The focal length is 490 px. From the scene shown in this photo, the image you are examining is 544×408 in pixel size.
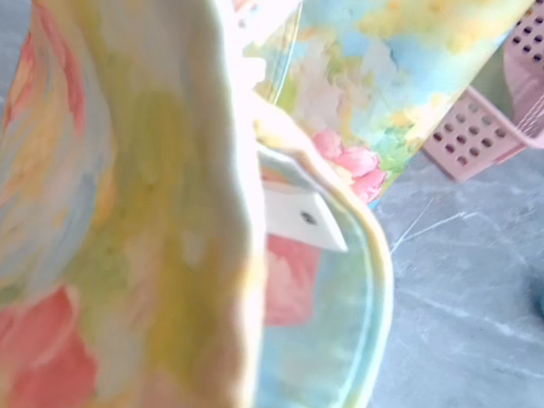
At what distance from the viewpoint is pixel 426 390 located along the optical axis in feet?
1.40

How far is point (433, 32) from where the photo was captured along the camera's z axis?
19.1cm

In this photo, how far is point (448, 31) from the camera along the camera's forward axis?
0.626 ft

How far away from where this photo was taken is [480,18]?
0.617 ft

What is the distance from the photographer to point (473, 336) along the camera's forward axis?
472 millimetres

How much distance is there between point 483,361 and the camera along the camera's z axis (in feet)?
1.52

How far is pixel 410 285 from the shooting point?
1.534ft

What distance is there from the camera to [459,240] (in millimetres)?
516
